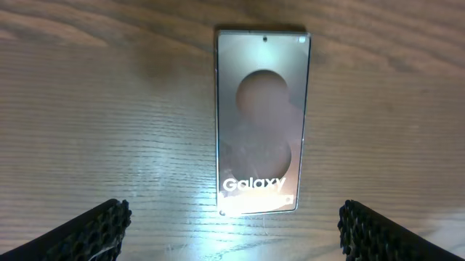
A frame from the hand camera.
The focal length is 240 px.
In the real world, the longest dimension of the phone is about 6.4 inches.
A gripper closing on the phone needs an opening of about 3.1 inches.
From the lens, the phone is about 7.4 inches away.
